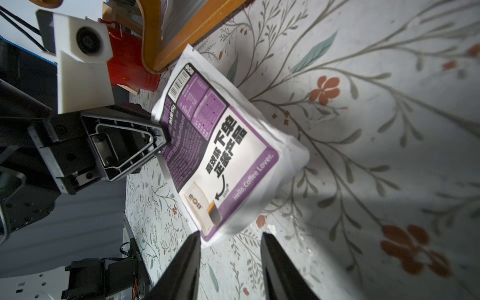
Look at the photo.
measured fingertip distance to the purple pouch seen at (220, 155): 47 mm.
